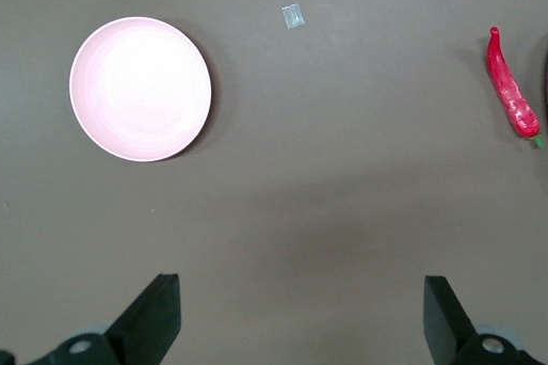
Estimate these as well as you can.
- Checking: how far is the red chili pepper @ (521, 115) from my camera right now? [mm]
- It's 554 mm away.
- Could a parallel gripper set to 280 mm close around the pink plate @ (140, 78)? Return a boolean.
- True
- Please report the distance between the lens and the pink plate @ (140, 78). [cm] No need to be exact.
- Approximately 58 cm.
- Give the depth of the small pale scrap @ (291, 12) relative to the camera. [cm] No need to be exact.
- 57 cm.
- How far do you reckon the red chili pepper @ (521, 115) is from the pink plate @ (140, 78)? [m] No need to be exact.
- The distance is about 0.53 m.
